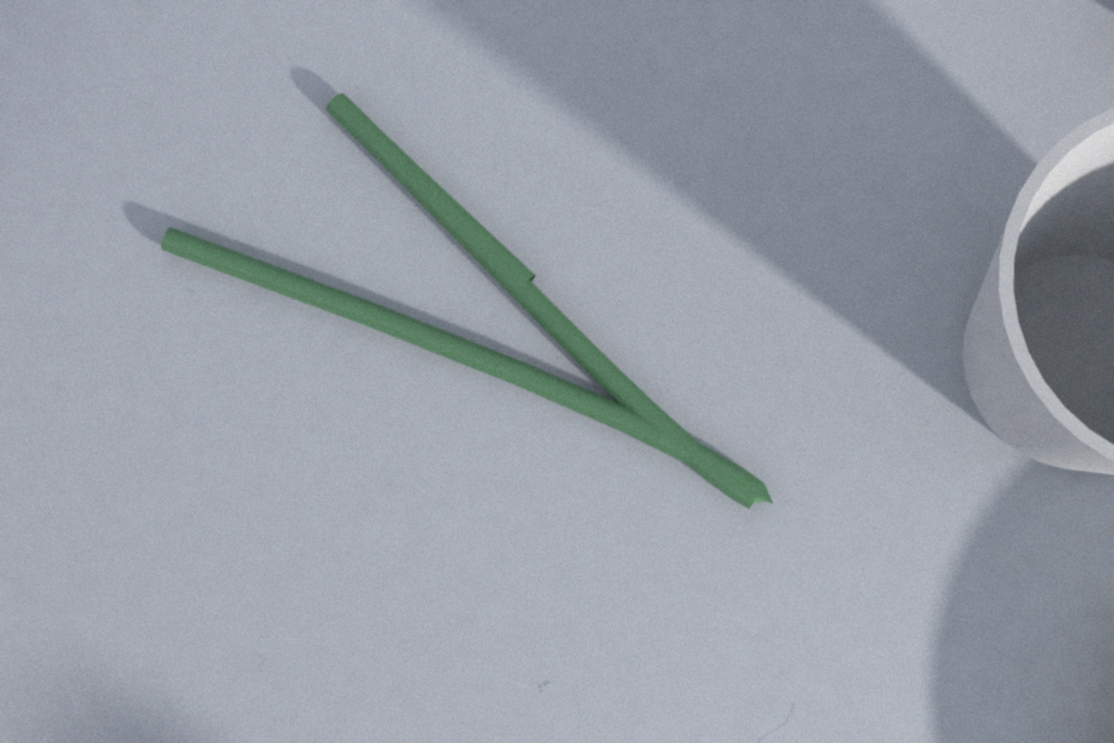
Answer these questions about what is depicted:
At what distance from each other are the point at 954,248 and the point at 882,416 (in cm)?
4.8

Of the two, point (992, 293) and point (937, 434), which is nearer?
point (992, 293)

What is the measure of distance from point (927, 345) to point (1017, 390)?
7.6 centimetres

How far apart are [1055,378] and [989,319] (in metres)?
0.070

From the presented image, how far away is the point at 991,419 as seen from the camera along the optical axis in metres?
0.452

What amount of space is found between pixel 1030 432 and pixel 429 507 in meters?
0.148

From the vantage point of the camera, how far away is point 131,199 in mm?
472

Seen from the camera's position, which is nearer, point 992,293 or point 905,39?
point 992,293

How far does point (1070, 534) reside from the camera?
459 mm

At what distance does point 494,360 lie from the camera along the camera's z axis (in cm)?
45.9

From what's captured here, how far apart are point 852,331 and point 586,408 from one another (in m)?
0.071

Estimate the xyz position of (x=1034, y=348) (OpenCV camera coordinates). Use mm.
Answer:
(121, -6, 462)

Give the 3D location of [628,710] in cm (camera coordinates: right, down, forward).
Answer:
(1.8, 8.4, 45.2)

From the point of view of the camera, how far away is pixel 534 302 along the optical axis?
1.514 feet

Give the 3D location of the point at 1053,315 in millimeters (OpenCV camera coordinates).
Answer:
(126, -14, 463)

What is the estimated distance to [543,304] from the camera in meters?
0.462

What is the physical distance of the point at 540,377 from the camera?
45.9cm

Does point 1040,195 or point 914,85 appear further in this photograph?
point 914,85

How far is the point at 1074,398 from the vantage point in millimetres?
460

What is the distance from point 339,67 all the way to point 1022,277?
184 millimetres

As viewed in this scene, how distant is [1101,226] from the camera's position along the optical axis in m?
0.447
